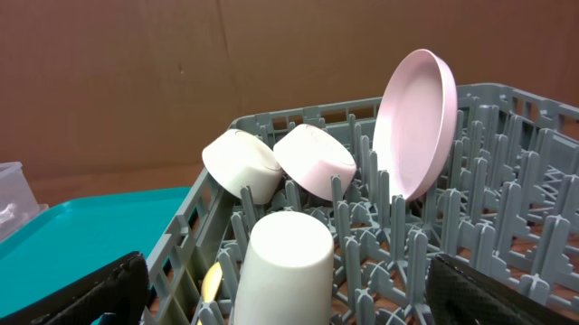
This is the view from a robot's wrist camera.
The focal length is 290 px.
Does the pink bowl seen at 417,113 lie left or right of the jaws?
right
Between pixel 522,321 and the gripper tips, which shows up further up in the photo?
the gripper tips
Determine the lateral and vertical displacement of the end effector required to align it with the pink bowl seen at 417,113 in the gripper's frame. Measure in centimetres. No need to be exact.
right by 16, then down by 3
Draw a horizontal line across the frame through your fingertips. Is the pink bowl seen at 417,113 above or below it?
above
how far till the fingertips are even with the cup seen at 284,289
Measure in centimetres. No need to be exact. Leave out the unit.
6
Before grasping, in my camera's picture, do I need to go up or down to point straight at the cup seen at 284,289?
down
